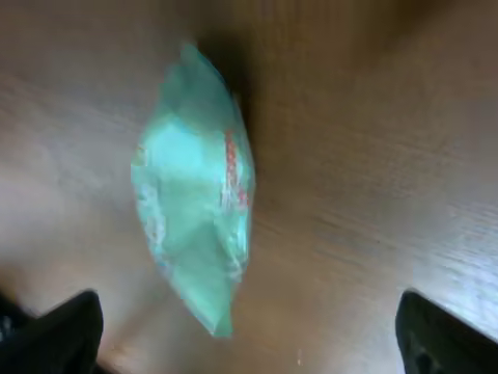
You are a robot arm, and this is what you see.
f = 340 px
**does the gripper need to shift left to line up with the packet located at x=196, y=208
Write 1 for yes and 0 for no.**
1

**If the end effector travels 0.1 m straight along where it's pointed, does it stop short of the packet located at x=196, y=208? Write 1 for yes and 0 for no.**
0

